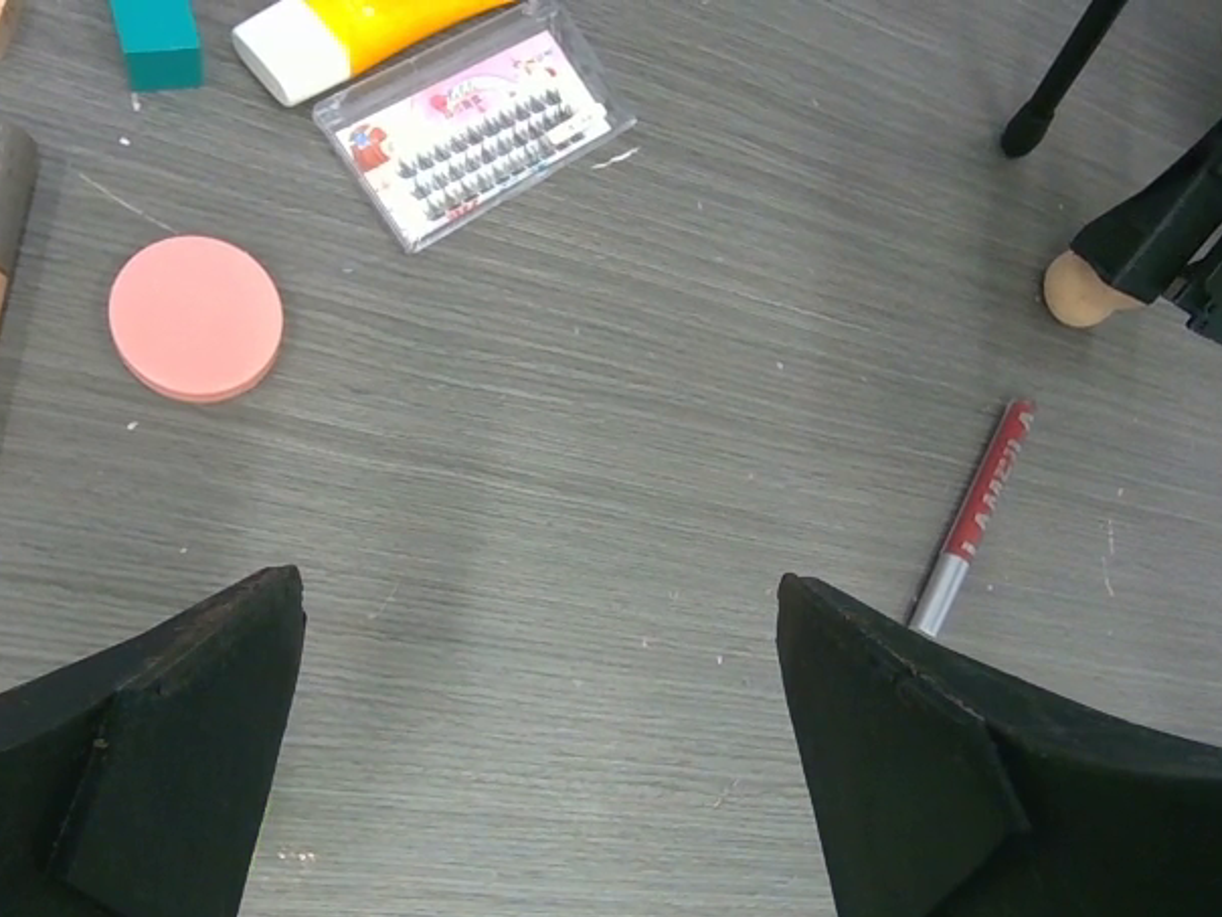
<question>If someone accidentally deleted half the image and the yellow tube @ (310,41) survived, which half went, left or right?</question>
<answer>Right</answer>
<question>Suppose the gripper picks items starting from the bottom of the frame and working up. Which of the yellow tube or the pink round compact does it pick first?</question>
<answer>The pink round compact</answer>
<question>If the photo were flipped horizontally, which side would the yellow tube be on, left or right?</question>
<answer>Right</answer>
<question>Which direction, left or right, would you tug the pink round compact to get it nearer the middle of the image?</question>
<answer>Right</answer>
